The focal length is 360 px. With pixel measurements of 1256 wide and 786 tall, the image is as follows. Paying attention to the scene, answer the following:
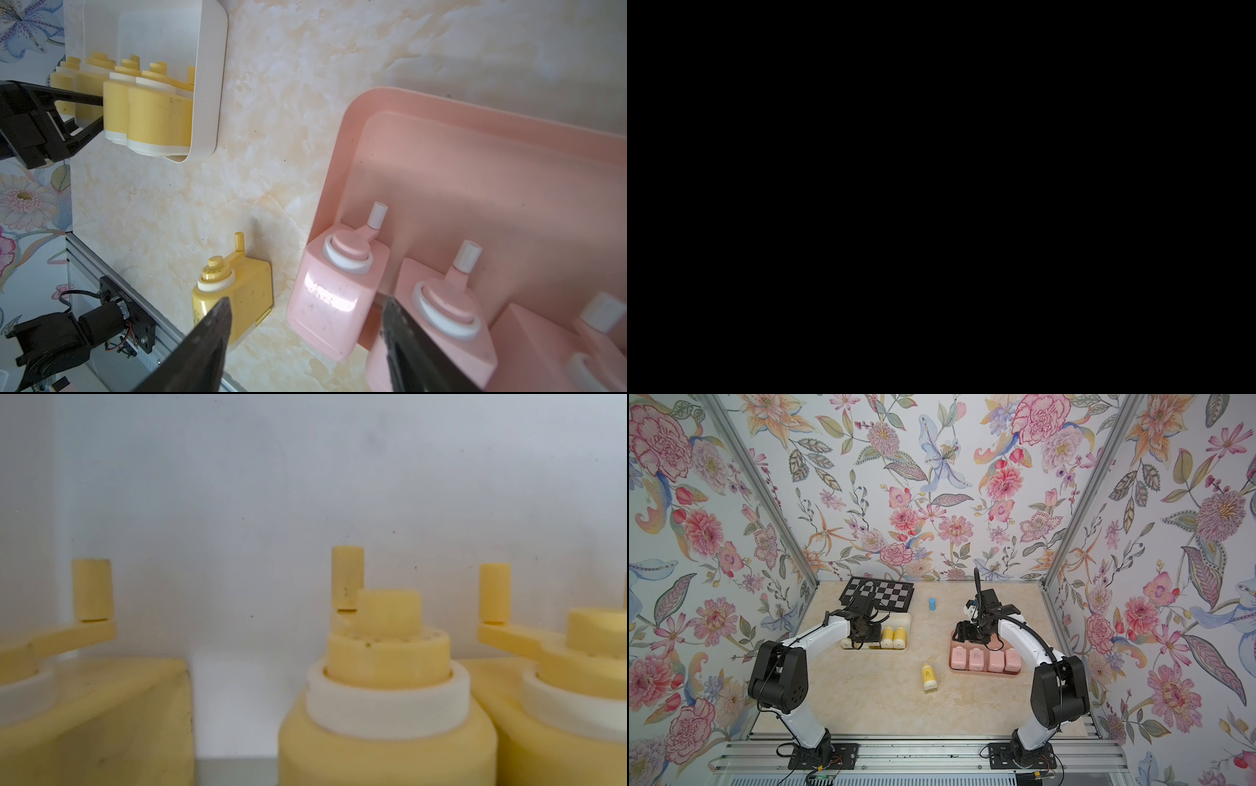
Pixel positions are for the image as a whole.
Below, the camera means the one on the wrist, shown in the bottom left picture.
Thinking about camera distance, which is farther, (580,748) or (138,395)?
(138,395)

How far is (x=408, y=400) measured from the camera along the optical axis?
141 mm

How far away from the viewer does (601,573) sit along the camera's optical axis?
13.1 cm

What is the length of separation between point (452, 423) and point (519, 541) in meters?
0.052

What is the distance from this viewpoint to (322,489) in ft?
0.481

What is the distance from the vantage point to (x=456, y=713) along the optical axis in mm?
65

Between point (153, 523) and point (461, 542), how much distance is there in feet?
0.398

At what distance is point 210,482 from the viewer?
153 millimetres

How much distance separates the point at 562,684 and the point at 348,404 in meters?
0.121

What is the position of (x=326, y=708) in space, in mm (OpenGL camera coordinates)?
(3, -21, -67)

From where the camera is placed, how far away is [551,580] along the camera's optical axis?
0.439 feet

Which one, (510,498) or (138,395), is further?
(138,395)

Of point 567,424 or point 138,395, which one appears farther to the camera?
point 138,395

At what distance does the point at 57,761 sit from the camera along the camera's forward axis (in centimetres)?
9.5

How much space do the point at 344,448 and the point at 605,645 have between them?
0.365ft

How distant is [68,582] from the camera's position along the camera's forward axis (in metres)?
0.162

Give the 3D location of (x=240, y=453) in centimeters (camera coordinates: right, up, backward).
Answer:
(-2.6, 4.9, -15.1)

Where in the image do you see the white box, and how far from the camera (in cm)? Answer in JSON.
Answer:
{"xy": [380, 455], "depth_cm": 14.3}
